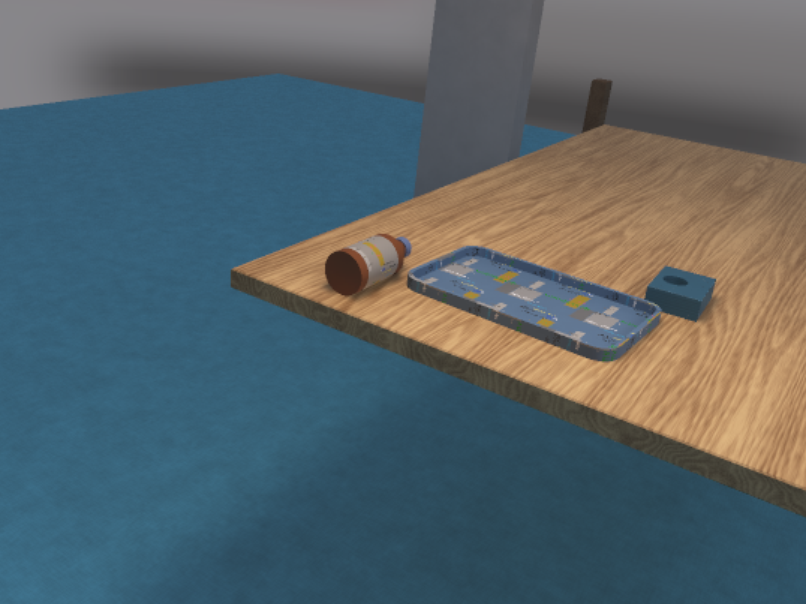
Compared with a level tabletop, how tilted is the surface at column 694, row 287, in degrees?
1
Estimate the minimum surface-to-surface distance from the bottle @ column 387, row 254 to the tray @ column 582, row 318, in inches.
0.4
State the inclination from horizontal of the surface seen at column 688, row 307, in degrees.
90
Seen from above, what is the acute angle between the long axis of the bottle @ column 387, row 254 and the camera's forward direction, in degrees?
31
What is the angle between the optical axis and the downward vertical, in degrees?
66
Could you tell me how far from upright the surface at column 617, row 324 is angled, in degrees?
90
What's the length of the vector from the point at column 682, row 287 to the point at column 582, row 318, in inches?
6.5
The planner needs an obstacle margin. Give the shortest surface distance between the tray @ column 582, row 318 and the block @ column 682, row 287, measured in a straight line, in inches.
0.6
